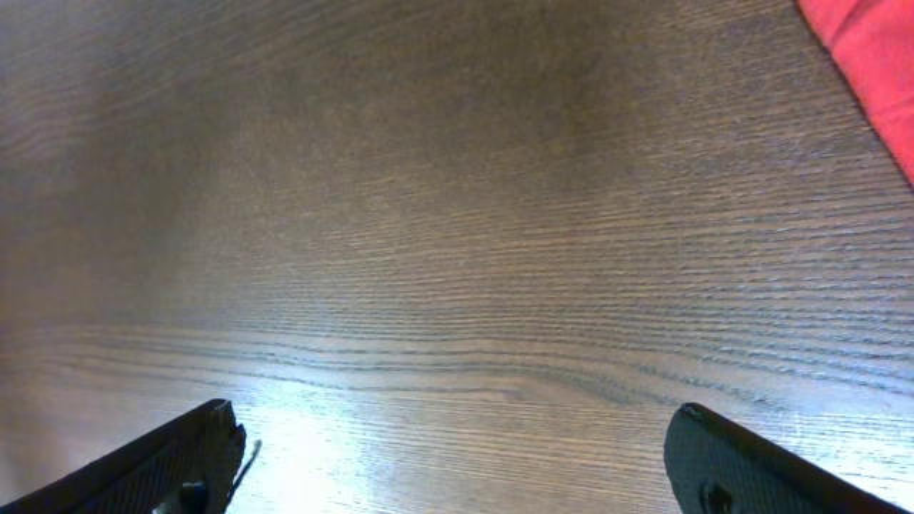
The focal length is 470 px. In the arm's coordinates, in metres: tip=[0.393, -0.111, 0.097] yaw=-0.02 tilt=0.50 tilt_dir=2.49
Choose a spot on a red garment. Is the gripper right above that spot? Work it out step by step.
Red garment: at (864, 27)
Where the gripper would land: (558, 306)
Error right in the picture ~ 0.087 m
Error up in the picture ~ 0.096 m
Picture right, in the arm's axes = (cos(yaw), sin(yaw)) = (cos(-0.02), sin(-0.02)) = (1.000, -0.020)
Picture up, in the arm's axes = (-sin(yaw), cos(yaw)) = (0.020, 1.000)
Move = error right * picture right + error up * picture up = 0.087 * (1.000, -0.020) + 0.096 * (0.020, 1.000) = (0.089, 0.094) m
Target = tip + move = (0.393, -0.111) + (0.089, 0.094) = (0.482, -0.017) m
Distance to move = sqrt(0.089**2 + 0.094**2) = 0.129 m
Lined up (within 0.02 m)? 0.129 >= 0.02, so no
